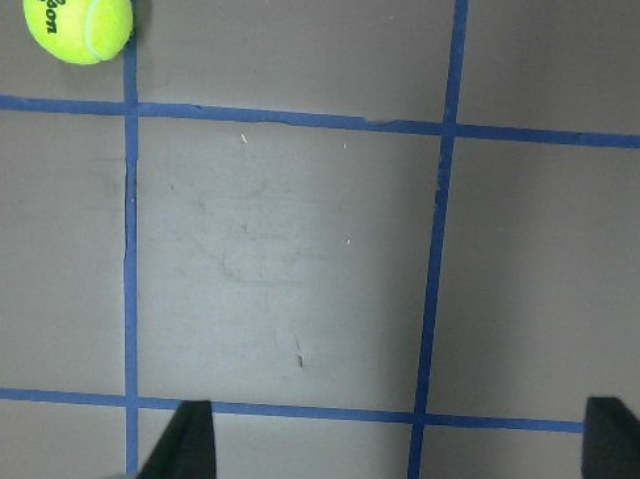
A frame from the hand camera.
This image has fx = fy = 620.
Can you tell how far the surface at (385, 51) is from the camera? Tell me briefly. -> About 45.4 centimeters from the camera.
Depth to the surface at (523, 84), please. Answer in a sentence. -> It's roughly 45.4 centimeters from the lens.
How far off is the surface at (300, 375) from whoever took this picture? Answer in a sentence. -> It's 50.2 centimeters away.
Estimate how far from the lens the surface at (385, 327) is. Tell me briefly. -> 49.1 centimeters from the camera.
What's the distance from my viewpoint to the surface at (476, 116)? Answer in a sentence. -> The surface at (476, 116) sits about 45.9 centimeters away.
